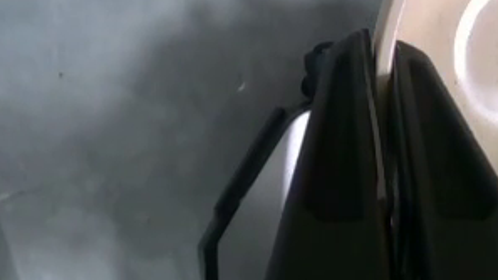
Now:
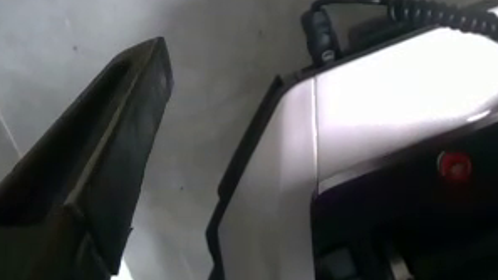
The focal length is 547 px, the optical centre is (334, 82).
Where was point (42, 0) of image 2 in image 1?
[34, 27]
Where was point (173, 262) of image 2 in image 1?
out of view
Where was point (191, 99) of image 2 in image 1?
[168, 132]
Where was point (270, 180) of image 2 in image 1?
[273, 197]
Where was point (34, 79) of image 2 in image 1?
[12, 103]
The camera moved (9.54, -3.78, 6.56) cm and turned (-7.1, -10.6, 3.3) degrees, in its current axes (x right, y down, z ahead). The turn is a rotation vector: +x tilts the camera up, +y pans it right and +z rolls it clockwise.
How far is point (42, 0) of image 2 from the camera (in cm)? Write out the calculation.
Same point in image 1: (34, 27)
Lens distortion: small
Corrected for the turn = (34, 27) rotated by (7.1, 10.6, -3.3) degrees = (147, -22)
Parallax in x = 147 - 42 = 105 px
Pixels from centre = 147 - 334 = -187 px
Depth = (focal length · move right - pixels from centre · move ahead) / parallax = (547 · 9.54 - (-187) · 6.56) / 105 = (5218.38 - (-1226.72)) / 105 = 6445.1 / 105 = 61.4 cm
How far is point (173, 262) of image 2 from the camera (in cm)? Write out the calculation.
Same point in image 1: out of view, so can't triangulate
Depth ≈ 72.1 cm
